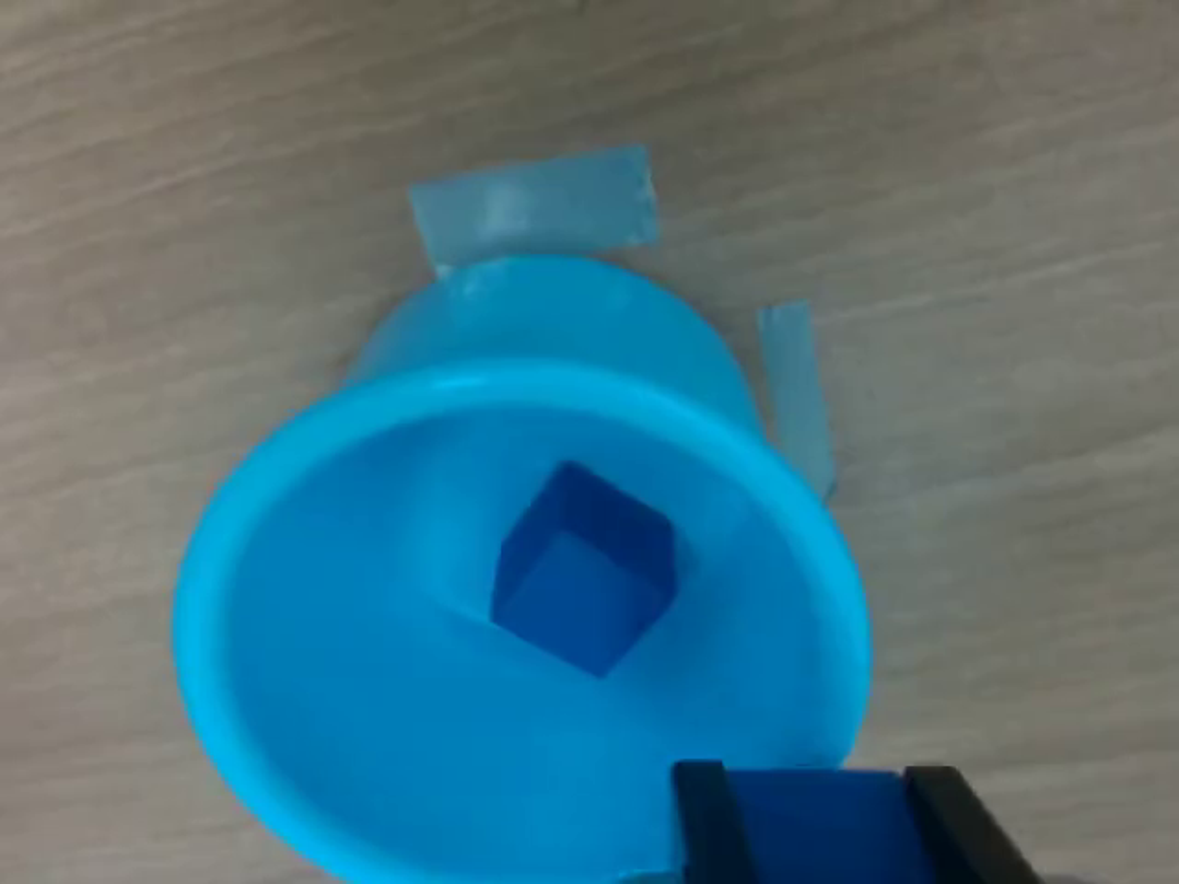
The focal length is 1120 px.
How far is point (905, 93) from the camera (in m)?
0.20
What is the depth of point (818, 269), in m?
0.21
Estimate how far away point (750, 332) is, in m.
0.22
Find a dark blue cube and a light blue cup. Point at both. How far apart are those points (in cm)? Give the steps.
Dark blue cube: at (586, 557), depth: about 20.4 cm
Light blue cup: at (408, 741), depth: about 20.2 cm
Difference in the image plane: about 4.6 cm
Depth difference = 20.4 - 20.2 = 0.2 cm
Straight-line distance = sqrt(difference in the image plane^2 + depth difference^2) = sqrt(4.6^2 + 0.2^2) = 4.6 cm
